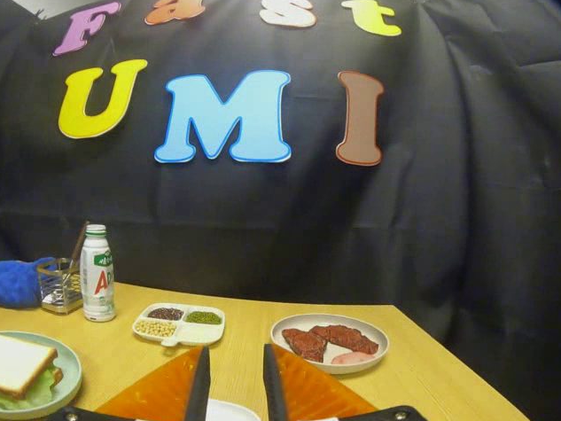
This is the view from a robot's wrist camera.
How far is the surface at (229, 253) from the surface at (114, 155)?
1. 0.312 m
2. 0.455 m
2
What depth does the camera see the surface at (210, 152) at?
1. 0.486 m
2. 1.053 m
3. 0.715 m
3
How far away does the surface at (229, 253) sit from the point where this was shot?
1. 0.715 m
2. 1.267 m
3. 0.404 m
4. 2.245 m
1
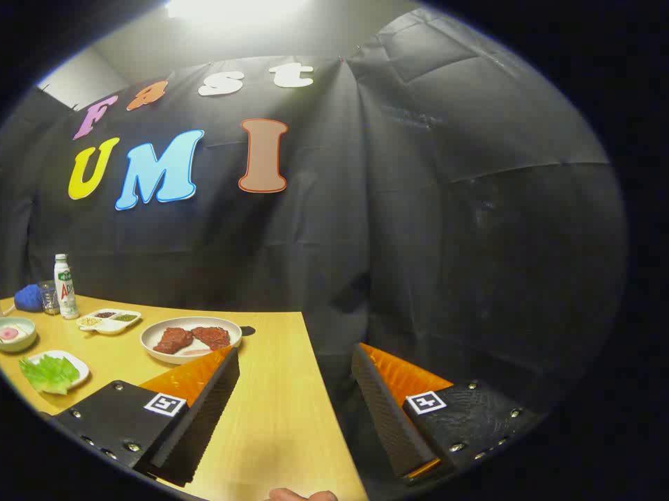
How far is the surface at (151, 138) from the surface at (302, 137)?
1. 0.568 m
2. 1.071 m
1
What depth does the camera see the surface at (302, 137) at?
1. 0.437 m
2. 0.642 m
2
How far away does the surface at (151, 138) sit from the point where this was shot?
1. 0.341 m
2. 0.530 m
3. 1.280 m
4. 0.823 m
2
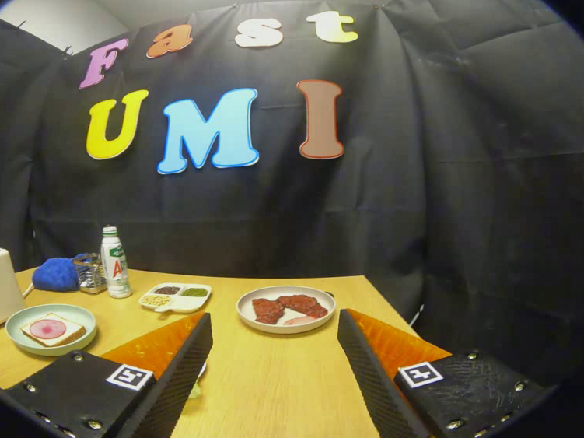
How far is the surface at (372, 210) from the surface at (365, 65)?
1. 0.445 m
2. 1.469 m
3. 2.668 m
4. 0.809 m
1
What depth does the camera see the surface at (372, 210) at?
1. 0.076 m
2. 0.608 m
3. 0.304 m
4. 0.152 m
2
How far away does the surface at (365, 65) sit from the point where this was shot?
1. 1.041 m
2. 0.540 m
2
